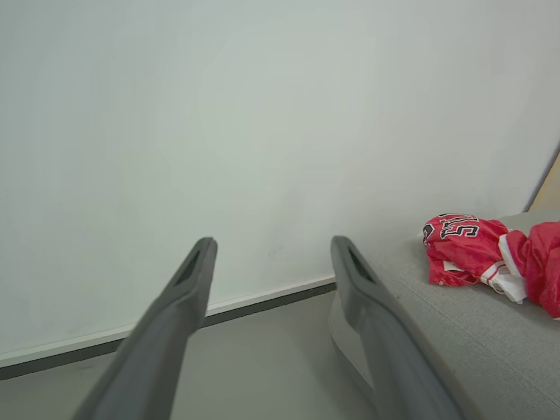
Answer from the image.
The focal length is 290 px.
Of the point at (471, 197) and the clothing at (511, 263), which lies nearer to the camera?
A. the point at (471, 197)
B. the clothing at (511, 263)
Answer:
B. the clothing at (511, 263)
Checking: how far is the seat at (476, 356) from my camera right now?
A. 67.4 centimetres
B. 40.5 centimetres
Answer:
B. 40.5 centimetres
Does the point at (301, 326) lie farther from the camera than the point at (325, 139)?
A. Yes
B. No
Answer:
A. Yes
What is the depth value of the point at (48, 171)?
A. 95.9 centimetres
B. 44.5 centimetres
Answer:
B. 44.5 centimetres
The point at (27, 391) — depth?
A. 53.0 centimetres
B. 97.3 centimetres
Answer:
A. 53.0 centimetres
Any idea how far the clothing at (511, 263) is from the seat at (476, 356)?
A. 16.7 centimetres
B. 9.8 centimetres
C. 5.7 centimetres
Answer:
A. 16.7 centimetres
